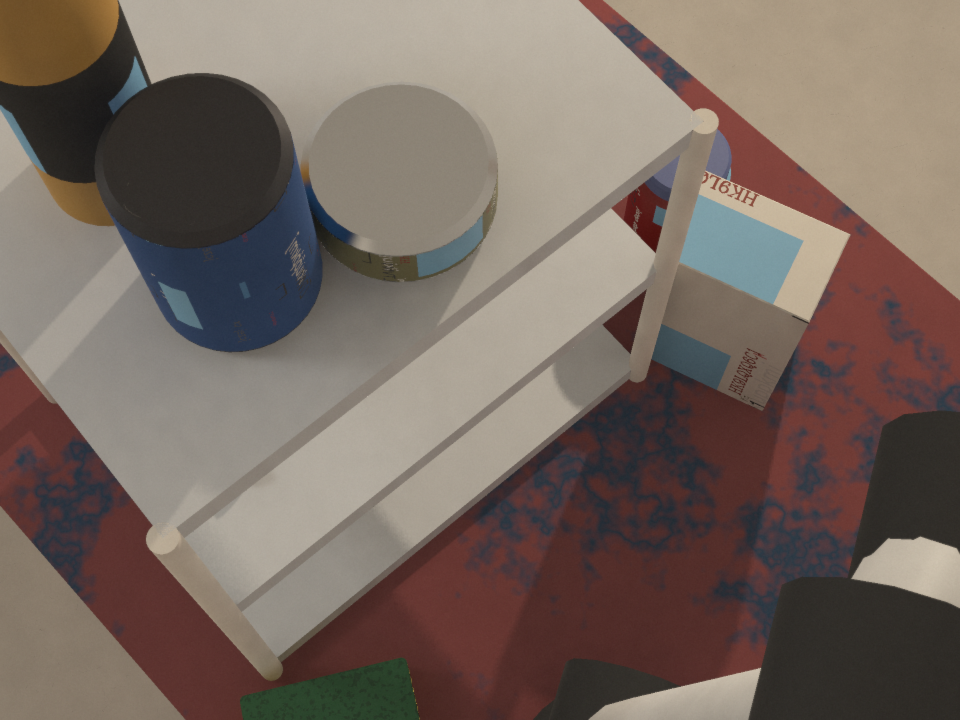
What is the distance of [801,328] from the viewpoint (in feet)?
2.697

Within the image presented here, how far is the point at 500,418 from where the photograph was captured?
932 mm

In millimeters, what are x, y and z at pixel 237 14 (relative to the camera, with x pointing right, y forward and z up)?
(-115, 685, 164)

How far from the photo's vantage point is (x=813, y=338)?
0.970 m

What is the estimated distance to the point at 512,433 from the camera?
3.045ft

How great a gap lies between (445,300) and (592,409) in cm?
34.0

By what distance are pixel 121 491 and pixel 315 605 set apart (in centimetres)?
15.3

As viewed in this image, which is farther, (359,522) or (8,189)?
(359,522)

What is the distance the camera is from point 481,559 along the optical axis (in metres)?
0.915

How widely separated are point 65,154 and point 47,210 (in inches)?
2.75

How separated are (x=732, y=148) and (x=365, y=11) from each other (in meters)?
0.412

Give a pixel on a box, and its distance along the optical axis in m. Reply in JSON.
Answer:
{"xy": [744, 290], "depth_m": 0.818}

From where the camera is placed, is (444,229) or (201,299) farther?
(444,229)

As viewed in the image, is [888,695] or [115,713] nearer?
[888,695]

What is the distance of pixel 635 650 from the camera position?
89.3 cm

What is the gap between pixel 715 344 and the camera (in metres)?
0.896

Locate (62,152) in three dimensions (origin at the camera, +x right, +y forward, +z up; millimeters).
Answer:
(-169, 583, 84)

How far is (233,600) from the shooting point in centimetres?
73.5
